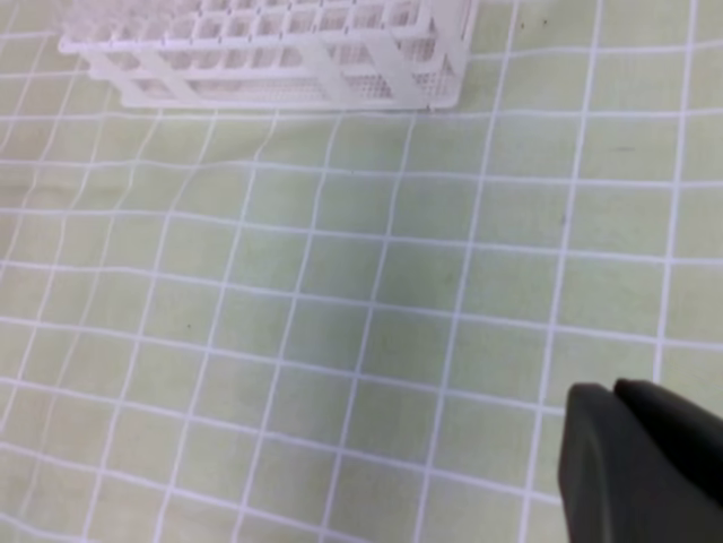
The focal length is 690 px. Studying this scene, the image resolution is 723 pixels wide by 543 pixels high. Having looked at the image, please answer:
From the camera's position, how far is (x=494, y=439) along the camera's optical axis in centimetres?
32.8

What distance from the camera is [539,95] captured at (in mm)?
378

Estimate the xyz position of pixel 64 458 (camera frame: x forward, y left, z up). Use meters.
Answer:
(0.411, 0.169, -0.099)

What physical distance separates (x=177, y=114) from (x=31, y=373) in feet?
0.640

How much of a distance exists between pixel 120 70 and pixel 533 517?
14.26 inches

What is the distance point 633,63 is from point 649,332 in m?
0.146

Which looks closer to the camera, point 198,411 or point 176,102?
point 198,411

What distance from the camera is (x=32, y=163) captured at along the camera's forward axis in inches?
19.90

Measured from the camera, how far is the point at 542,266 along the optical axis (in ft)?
1.138

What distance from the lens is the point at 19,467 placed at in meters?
0.420

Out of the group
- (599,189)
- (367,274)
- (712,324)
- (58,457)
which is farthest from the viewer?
(58,457)

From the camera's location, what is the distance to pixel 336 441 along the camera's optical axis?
355mm

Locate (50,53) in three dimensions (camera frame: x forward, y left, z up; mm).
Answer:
(540, 233, 185)

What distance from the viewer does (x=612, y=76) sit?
366 mm

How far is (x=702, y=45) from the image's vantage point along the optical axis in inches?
13.92

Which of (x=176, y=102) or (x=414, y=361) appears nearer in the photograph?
(x=414, y=361)

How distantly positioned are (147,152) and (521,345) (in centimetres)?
28.5

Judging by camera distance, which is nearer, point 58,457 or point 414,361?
point 414,361

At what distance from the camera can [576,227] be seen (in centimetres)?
34.7

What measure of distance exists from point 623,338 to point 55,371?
332 mm

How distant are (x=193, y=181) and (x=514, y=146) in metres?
0.203

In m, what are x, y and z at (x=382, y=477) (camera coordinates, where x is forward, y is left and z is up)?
(0.341, -0.016, -0.092)

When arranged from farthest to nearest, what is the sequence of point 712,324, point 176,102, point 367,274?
1. point 176,102
2. point 367,274
3. point 712,324
